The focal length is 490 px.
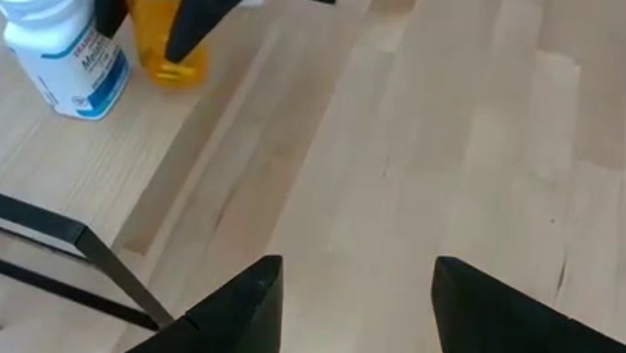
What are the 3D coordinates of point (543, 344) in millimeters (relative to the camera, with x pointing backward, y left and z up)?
(-66, -32, -23)

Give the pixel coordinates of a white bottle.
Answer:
(56, 28)

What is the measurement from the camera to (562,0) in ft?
1.887

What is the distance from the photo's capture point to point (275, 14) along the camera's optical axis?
0.569 meters

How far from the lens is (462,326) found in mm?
89

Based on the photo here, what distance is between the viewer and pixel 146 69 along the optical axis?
30.1 cm

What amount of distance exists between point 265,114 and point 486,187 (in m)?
0.220

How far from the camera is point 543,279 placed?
39.5 cm

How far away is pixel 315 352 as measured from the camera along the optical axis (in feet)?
1.200

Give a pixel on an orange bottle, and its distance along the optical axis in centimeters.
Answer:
(158, 14), 26.7 centimeters

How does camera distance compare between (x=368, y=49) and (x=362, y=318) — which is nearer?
(x=362, y=318)

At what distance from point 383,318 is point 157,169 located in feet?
0.684

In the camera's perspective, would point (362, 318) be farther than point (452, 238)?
No

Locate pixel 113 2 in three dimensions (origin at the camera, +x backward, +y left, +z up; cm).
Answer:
(-27.1, 10.9, 9.5)

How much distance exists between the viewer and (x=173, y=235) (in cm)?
41.8

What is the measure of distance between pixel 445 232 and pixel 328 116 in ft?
0.524

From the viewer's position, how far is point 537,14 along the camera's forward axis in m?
0.565

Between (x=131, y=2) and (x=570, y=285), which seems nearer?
(x=131, y=2)

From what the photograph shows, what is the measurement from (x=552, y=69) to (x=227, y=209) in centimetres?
36.4
